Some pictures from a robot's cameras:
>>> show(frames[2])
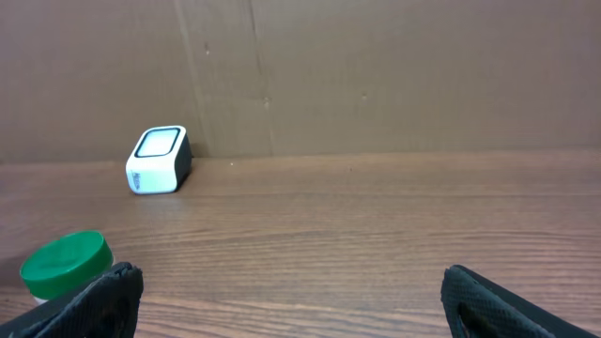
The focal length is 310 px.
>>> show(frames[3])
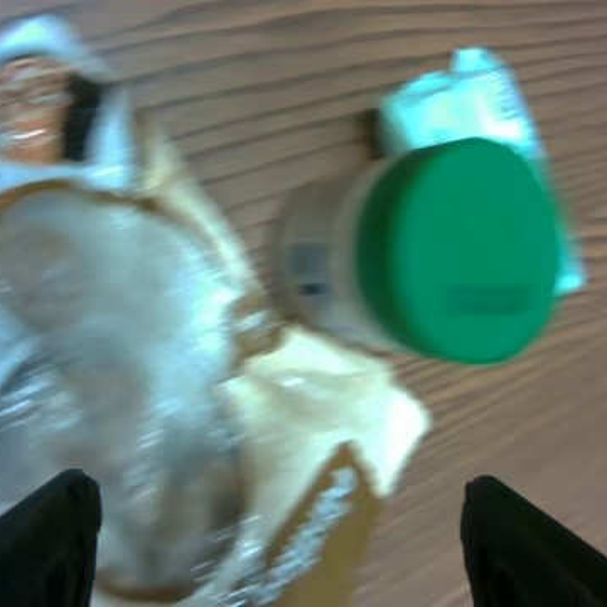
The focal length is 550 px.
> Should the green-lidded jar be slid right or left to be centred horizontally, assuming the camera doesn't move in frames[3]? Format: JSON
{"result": "left"}
